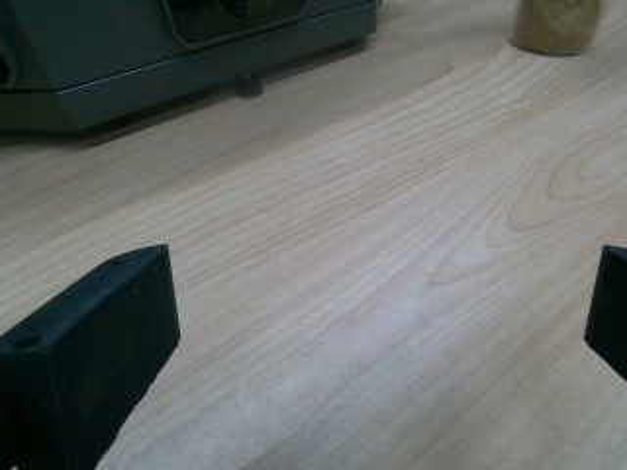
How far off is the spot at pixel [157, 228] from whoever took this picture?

26.2 cm

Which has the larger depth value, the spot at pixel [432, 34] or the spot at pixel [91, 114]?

the spot at pixel [432, 34]

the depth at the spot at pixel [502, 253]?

23.0 cm

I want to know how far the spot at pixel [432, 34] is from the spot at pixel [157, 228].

35.4 cm

